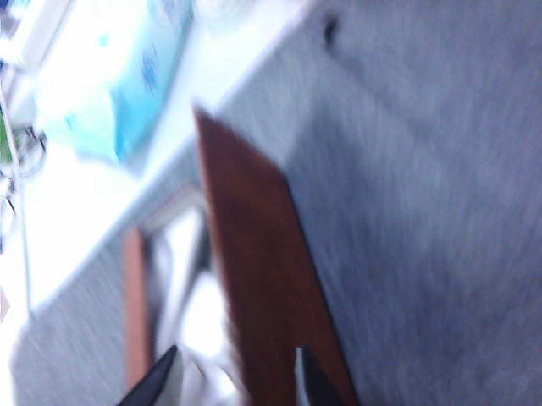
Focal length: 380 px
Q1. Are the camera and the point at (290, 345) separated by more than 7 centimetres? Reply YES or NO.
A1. YES

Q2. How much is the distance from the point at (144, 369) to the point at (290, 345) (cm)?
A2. About 8.1 centimetres

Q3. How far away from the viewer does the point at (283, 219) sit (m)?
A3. About 0.154 metres

